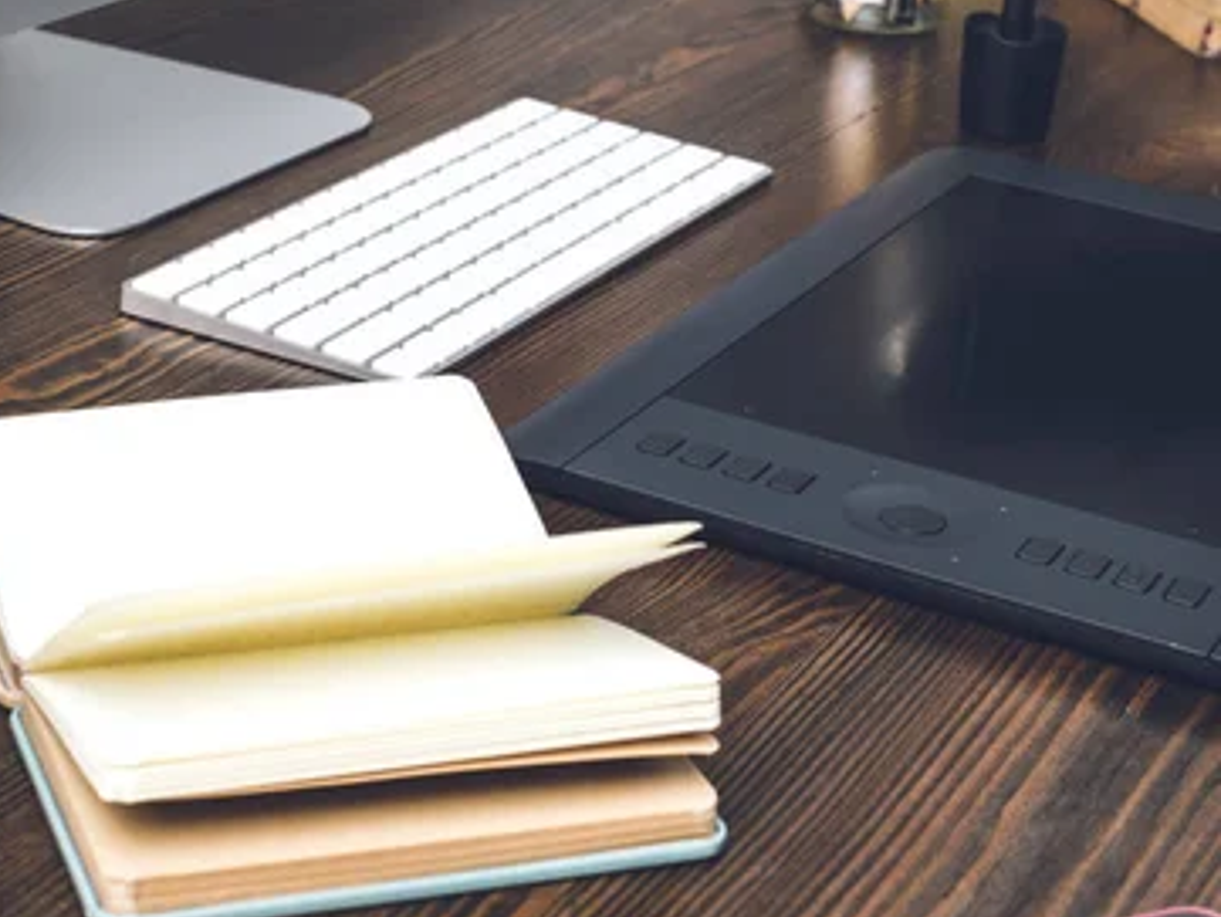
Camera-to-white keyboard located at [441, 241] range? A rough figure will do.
99 centimeters
